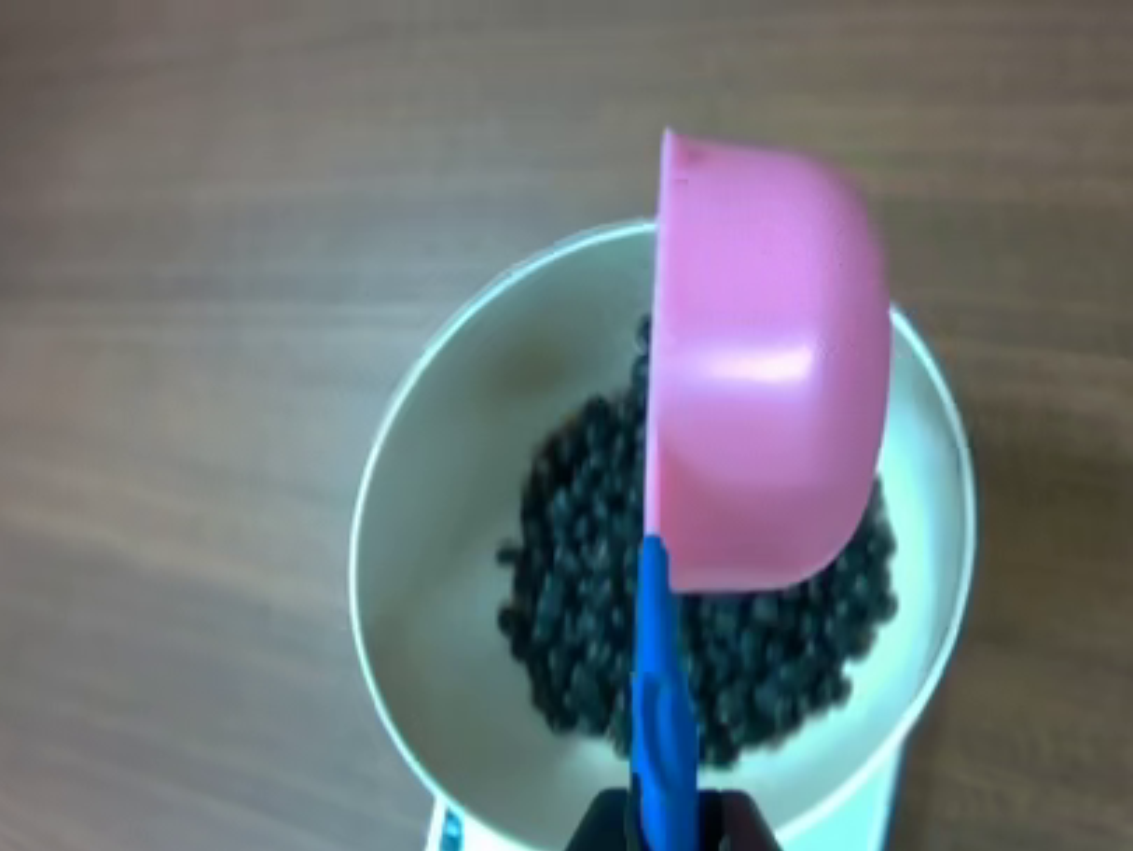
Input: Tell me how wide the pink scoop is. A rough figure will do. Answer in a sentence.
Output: A gripper closing on the pink scoop needs an opening of about 3 centimeters.
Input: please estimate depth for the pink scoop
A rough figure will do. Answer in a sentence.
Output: From the viewpoint of this photo, the pink scoop is 12 centimeters away.
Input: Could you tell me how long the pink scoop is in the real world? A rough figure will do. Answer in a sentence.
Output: The longest visible dimension of the pink scoop is 6 centimeters.
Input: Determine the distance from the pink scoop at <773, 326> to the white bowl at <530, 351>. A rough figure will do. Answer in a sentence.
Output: Taking depth into account, the pink scoop at <773, 326> and the white bowl at <530, 351> are 17 centimeters apart.
